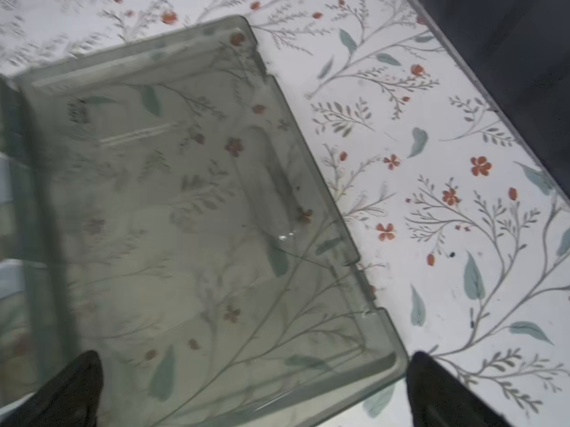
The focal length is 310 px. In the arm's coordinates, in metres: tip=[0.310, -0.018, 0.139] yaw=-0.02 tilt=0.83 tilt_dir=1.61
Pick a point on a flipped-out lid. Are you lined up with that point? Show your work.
Flipped-out lid: at (241, 335)
Going straight down, the gripper lands at: (264, 339)
Error right in the image ≈ -0.016 m
Error up in the image ≈ 0.002 m
Image right, in the arm's axes = (cos(yaw), sin(yaw)) = (cos(-0.02), sin(-0.02)) = (1.000, -0.020)
Image up, in the arm's axes = (-sin(yaw), cos(yaw)) = (0.020, 1.000)
Move = error right × image right + error up × image up = -0.016 × (1.000, -0.020) + 0.002 × (0.020, 1.000) = (-0.016, 0.002) m
Target = tip + move = (0.310, -0.018) + (-0.016, 0.002) = (0.294, -0.016) m
Length of the move = √((-0.016)² + 0.002²) = 0.016 m
Lined up (within 0.02 m)? 0.016 < 0.02, so yes
